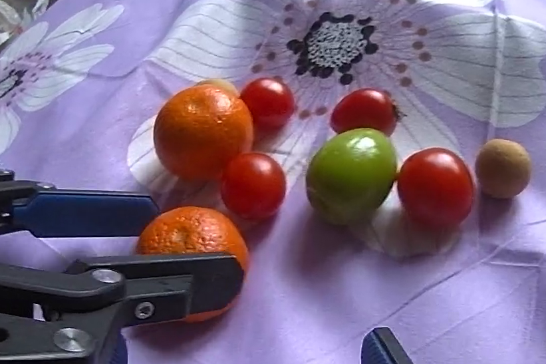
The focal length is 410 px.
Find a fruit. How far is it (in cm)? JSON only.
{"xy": [351, 173], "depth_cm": 14.5}
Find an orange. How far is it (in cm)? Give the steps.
Pixel: (181, 229)
Edges: (147, 225), (245, 244)
Size in the image = sqrt((245 - 147)^2 + (244 - 225)^2) = 100 px
Real size: about 3.6 cm
Depth = focal length * real size / size in the image = 410 * 3.6 / 100 = 14.8 cm
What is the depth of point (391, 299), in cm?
14.0
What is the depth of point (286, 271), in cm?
15.8
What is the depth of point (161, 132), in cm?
17.5
